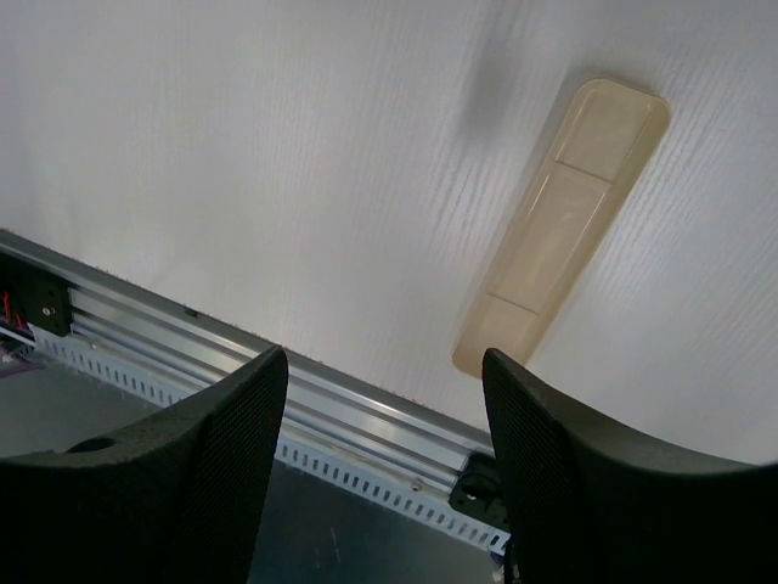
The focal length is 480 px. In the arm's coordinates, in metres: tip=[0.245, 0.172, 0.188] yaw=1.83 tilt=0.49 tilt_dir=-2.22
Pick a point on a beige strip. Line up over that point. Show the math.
Beige strip: pixel (614, 124)
Going straight down, the gripper lands at: (474, 194)
Gap right in the picture ~ 0.071 m
Gap up in the picture ~ 0.047 m
Picture right, in the arm's axes = (cos(yaw), sin(yaw)) = (cos(1.83), sin(1.83)) = (-0.256, 0.967)
Picture up, in the arm's axes = (-sin(yaw), cos(yaw)) = (-0.967, -0.256)
Move = gap right * picture right + gap up * picture up = 0.071 * (-0.256, 0.967) + 0.047 * (-0.967, -0.256) = (-0.064, 0.057) m
New position = tip + move = (0.245, 0.172) + (-0.064, 0.057) = (0.181, 0.229) m
Distance to move = sqrt((-0.064)**2 + 0.057**2) = 0.086 m
Lined up to begin with (within 0.02 m)? 0.086 >= 0.02, so no
